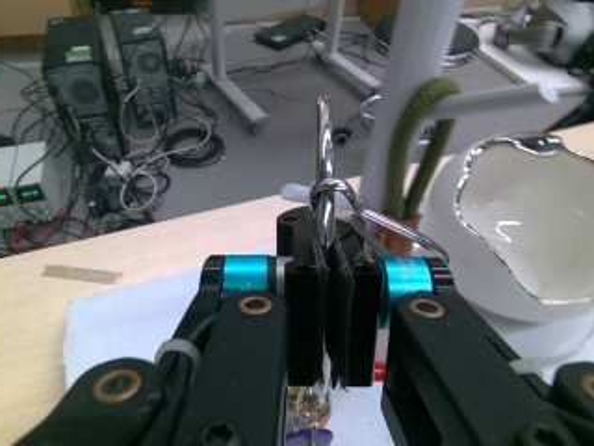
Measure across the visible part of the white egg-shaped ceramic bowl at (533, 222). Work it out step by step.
Physical size ≈ 12.3 cm
Opposite edges: (477, 146), (588, 312)
Size in the image = √((588 − 477)² + (312 − 146)²) = 200 px
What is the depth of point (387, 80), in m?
0.15
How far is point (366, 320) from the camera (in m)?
0.08
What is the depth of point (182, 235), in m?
0.38
